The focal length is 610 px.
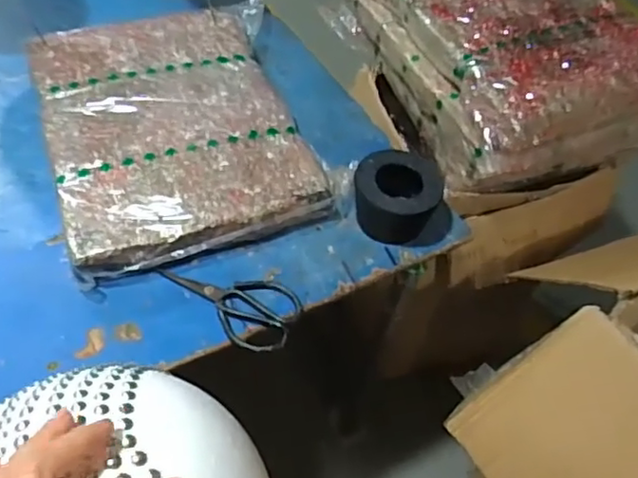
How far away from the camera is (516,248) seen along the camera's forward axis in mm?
1067

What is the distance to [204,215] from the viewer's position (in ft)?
2.554

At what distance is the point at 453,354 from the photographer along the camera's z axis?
1.340m

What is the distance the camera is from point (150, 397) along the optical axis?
0.326 metres

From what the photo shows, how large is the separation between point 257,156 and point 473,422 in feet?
1.534

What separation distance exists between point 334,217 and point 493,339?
22.35 inches

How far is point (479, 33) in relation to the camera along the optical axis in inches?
38.82

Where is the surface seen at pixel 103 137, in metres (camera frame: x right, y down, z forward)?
(-0.309, -0.147, 0.860)

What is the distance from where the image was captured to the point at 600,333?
0.789m

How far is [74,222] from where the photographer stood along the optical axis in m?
0.762

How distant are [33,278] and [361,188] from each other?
439 millimetres

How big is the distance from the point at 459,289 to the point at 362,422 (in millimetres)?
385

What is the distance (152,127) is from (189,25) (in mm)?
292

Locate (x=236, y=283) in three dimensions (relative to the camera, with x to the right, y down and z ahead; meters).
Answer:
(-0.105, 0.056, 0.776)

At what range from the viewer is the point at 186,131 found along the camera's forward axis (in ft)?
2.875

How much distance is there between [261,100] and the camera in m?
0.946

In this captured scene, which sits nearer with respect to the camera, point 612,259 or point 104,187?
point 104,187

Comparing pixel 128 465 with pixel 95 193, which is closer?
pixel 128 465

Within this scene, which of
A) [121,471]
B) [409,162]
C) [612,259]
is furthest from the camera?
[612,259]

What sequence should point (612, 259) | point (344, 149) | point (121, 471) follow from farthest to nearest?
point (612, 259)
point (344, 149)
point (121, 471)

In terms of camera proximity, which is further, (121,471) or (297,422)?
(297,422)

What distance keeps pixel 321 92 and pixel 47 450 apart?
908 mm

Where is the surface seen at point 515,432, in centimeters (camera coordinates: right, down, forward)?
(25.8, 25.5, 82.4)
